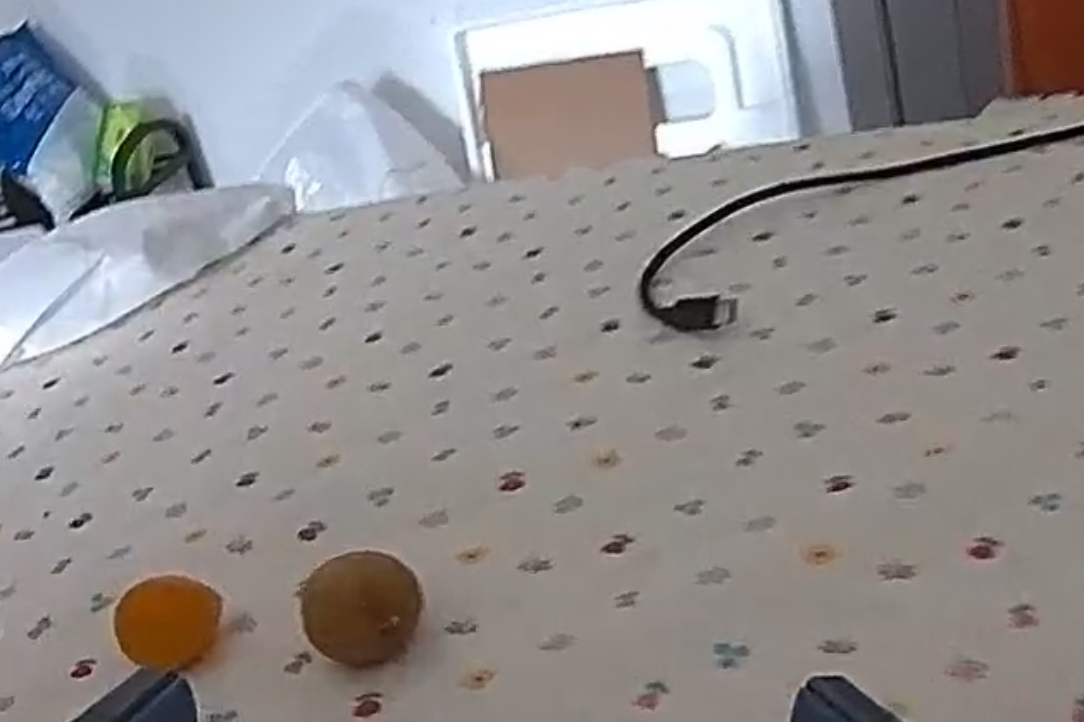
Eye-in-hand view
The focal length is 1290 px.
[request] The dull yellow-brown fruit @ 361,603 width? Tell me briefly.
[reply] Probably around 2.8 centimeters.
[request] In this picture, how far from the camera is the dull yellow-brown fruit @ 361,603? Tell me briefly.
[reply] 29.1 centimeters.
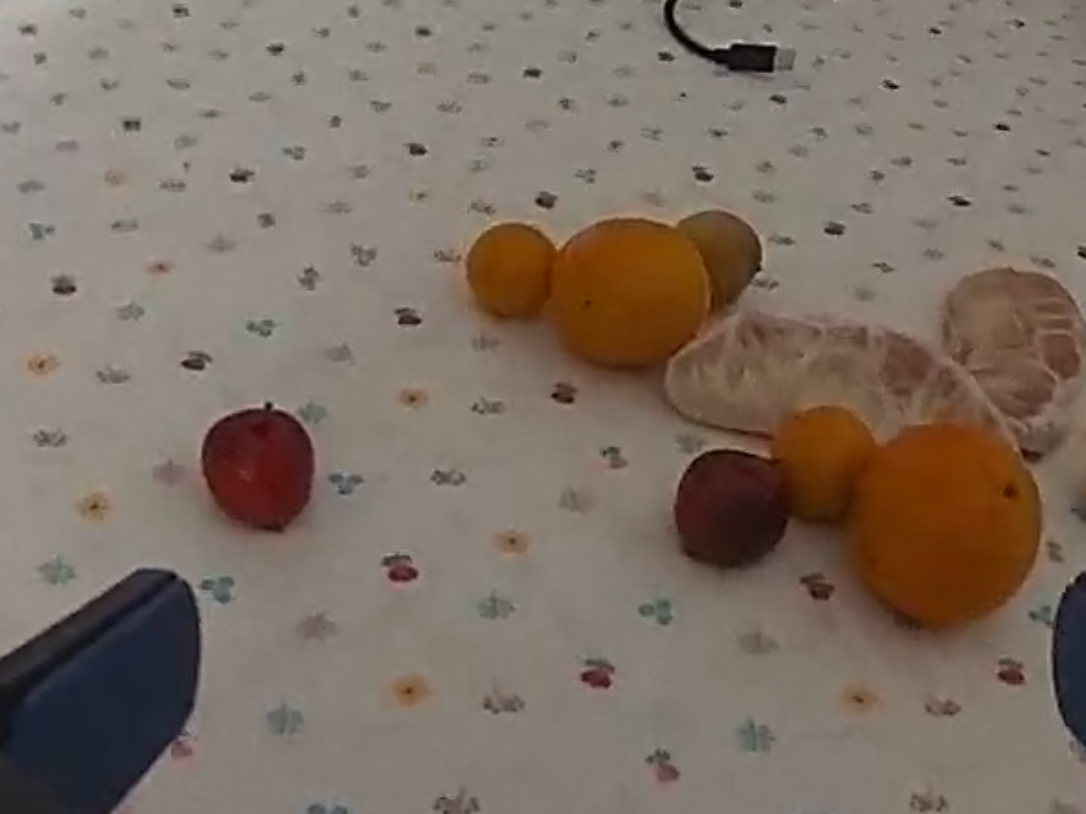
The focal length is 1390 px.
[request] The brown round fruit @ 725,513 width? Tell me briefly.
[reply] Probably around 2.5 centimeters.
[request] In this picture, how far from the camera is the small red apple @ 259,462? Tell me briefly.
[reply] 27.7 centimeters.
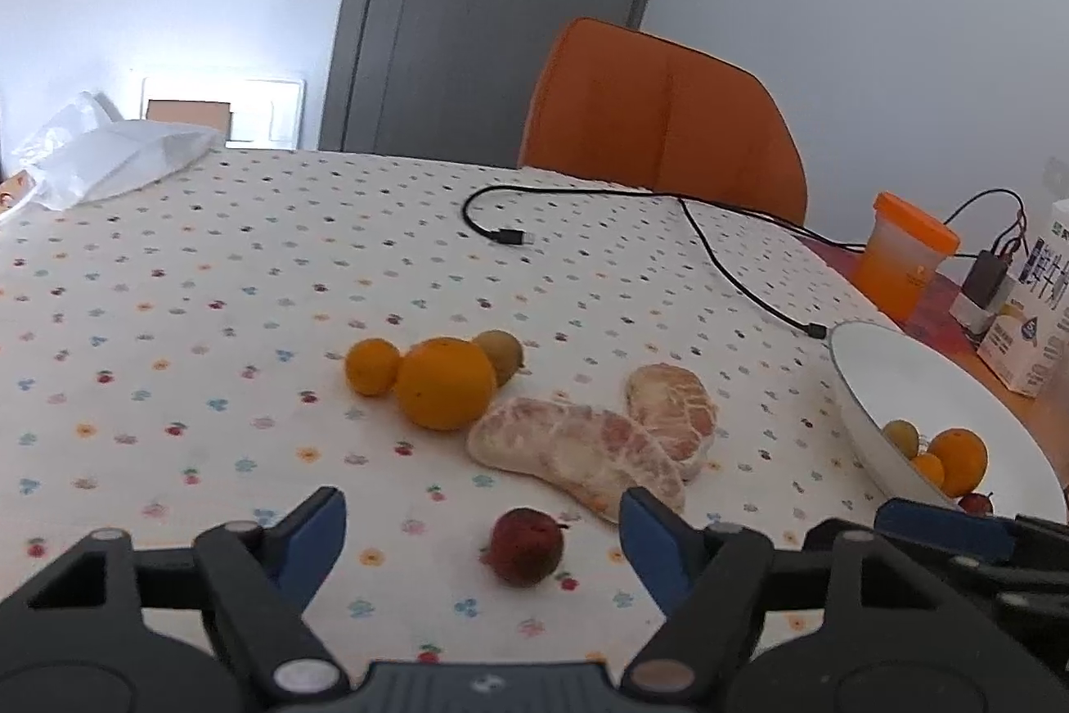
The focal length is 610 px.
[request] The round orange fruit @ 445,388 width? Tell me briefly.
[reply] Probably around 3.8 centimeters.
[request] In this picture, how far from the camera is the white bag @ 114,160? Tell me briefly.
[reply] 33.1 centimeters.
